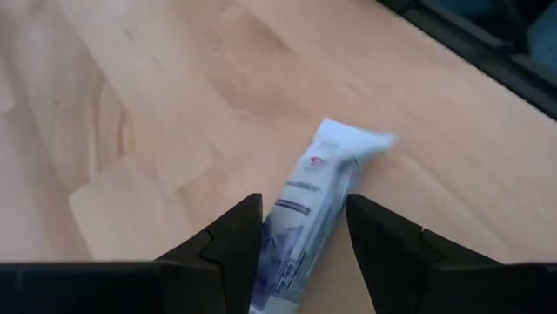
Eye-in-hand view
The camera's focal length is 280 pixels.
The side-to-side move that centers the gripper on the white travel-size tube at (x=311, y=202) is 0.001 meters right.
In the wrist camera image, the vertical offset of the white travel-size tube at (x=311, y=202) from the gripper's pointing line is 0.005 meters up.
